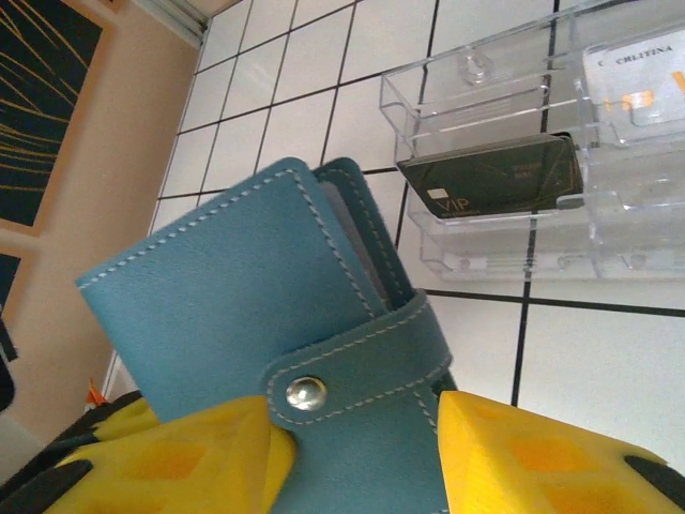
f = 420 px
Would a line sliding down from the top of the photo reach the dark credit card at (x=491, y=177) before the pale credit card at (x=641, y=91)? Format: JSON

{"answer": "no"}

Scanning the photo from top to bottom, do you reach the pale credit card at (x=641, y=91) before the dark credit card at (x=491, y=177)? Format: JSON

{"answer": "yes"}

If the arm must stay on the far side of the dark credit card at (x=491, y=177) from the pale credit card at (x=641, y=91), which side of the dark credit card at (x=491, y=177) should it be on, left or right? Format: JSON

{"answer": "left"}

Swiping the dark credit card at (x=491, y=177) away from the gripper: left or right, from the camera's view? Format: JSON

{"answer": "right"}

